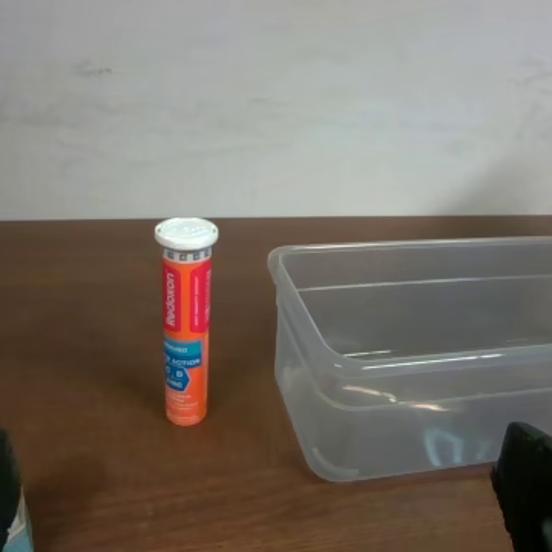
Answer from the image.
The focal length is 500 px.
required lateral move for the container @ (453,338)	right
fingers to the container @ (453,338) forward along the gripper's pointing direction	0.281 m
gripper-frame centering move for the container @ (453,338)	right by 0.159 m and down by 0.156 m
